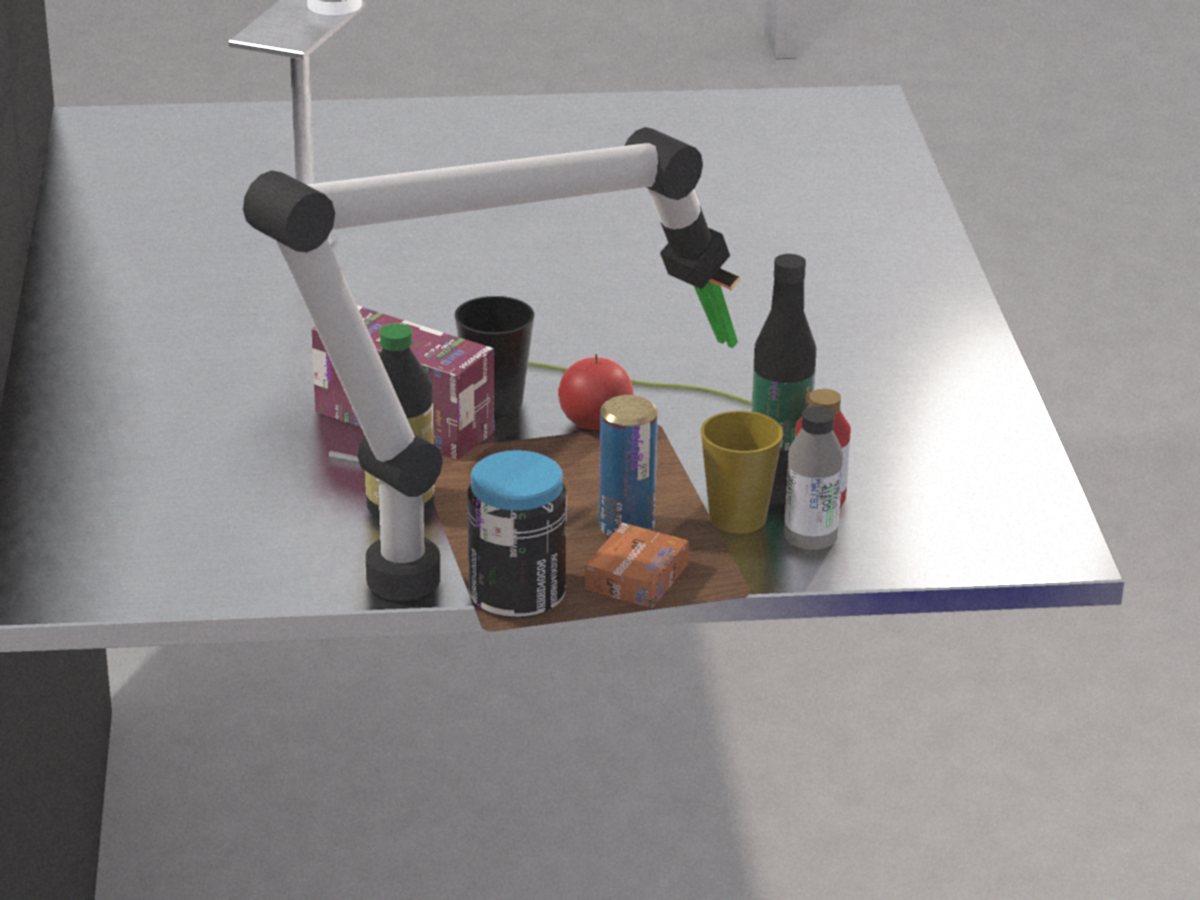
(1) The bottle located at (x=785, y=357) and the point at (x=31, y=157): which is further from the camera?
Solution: The point at (x=31, y=157).
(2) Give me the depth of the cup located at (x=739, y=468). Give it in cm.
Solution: About 263 centimeters.
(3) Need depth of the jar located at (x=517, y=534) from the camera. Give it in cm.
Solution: About 250 centimeters.
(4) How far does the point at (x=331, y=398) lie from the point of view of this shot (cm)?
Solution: About 284 centimeters.
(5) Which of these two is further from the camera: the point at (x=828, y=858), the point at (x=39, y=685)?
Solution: The point at (x=828, y=858).
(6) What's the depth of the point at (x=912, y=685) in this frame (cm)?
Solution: About 407 centimeters.
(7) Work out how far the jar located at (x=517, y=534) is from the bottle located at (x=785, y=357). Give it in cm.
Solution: About 35 centimeters.
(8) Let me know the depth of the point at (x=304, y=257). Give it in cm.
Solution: About 233 centimeters.
